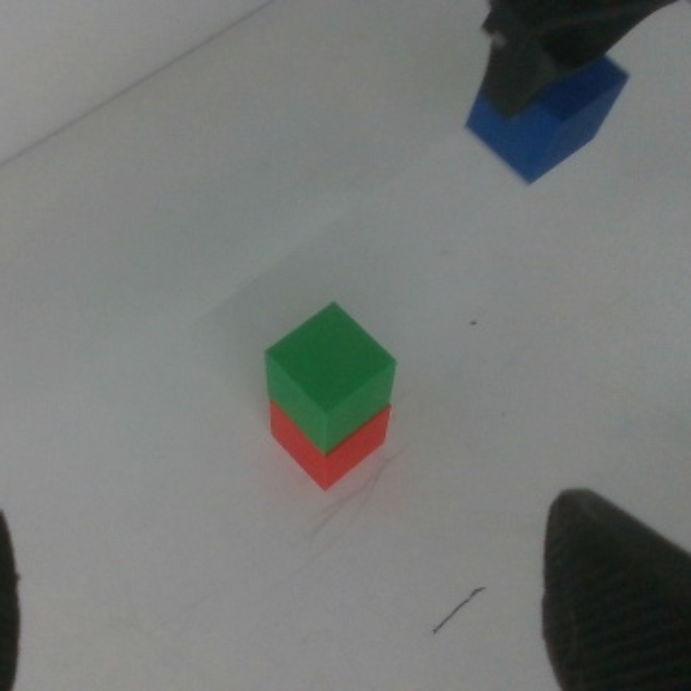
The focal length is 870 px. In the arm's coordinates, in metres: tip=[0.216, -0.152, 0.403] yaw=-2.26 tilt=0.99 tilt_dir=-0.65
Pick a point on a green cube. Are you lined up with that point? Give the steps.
Green cube: pixel (329, 363)
Spot straight below the gripper: below the picture
Error right in the picture ~ 0.013 m
Error up in the picture ~ 0.198 m
Picture right, in the arm's axes = (cos(yaw), sin(yaw)) = (cos(-2.26), sin(-2.26)) = (-0.636, -0.772)
Picture up, in the arm's axes = (-sin(yaw), cos(yaw)) = (0.772, -0.636)
Move = error right * picture right + error up * picture up = 0.013 * (-0.636, -0.772) + 0.198 * (0.772, -0.636) = (0.145, -0.136) m
Target = tip + move = (0.216, -0.152) + (0.145, -0.136) = (0.361, -0.288) m
Distance to move = sqrt(0.145**2 + (-0.136)**2) = 0.199 m
Lined up (within 0.02 m)? 0.199 >= 0.02, so no
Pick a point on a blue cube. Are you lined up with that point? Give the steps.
Blue cube: pixel (534, 137)
Spot straight below the gripper: below the picture
Error right in the picture ~ 0.121 m
Error up in the picture ~ 0.280 m
Picture right, in the arm's axes = (cos(yaw), sin(yaw)) = (cos(-2.26), sin(-2.26)) = (-0.636, -0.772)
Picture up, in the arm's axes = (-sin(yaw), cos(yaw)) = (0.772, -0.636)
Move = error right * picture right + error up * picture up = 0.121 * (-0.636, -0.772) + 0.280 * (0.772, -0.636) = (0.139, -0.271) m
Target = tip + move = (0.216, -0.152) + (0.139, -0.271) = (0.355, -0.423) m
Distance to move = sqrt(0.139**2 + (-0.271)**2) = 0.305 m
Lined up (within 0.02 m)? 0.305 >= 0.02, so no
